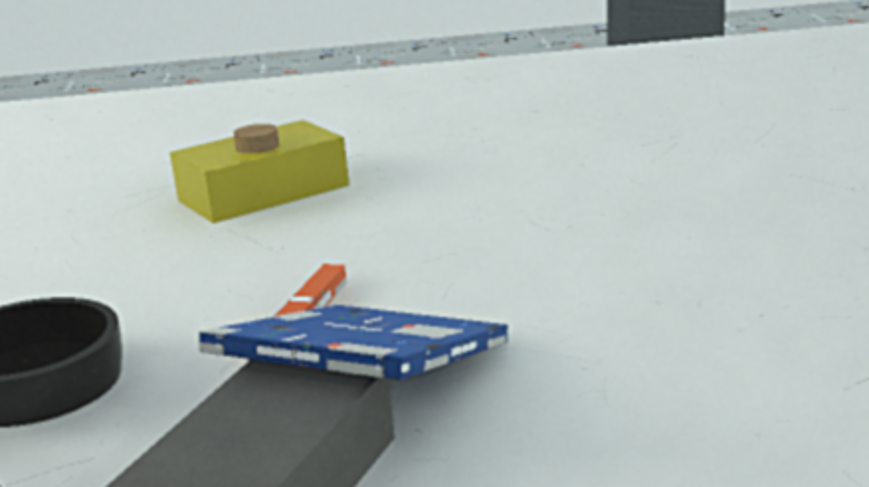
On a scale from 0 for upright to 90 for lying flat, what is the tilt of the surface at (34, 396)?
6°
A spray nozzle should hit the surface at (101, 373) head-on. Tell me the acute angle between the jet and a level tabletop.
9°
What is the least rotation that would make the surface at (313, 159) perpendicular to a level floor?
0°
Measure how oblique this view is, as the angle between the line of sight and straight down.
68°
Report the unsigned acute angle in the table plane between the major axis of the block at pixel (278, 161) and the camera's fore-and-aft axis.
58°
